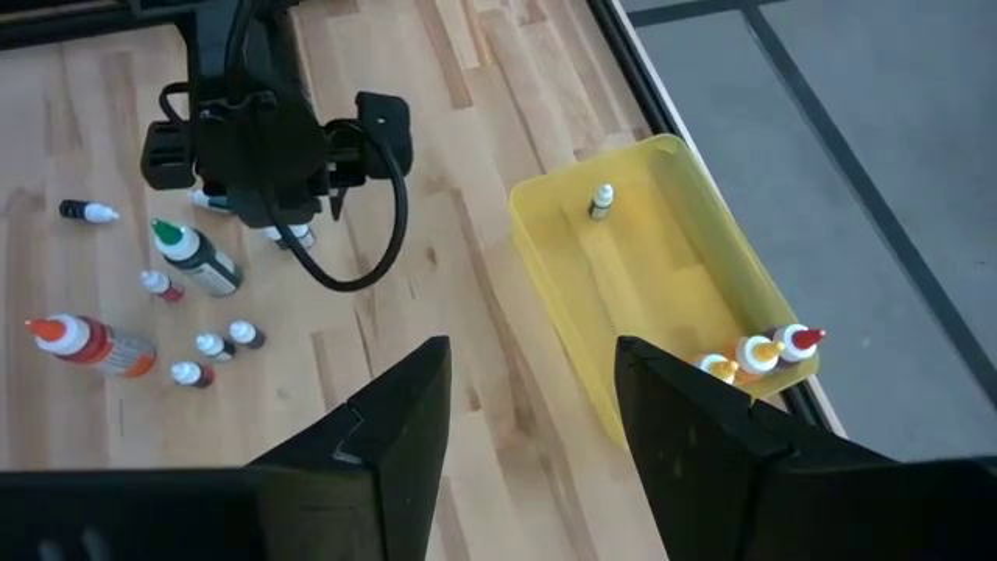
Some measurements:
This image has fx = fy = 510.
Query: To get to the translucent yellow tray at pixel (651, 273), must the small bottle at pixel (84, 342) move right or left in the picture?
Result: Right
Query: Is the white cap at pixel (184, 371) within reach for the gripper fingertips if they can only go 700 mm in a straight line?
Result: Yep
Query: What vertical direction in the picture is the white cap at pixel (184, 371) from the translucent yellow tray at pixel (651, 273), up or down?
Result: Down
Query: If the gripper moves 400 mm straight forward, do its fingertips undershoot the position level with the small bottle?
Result: Nope
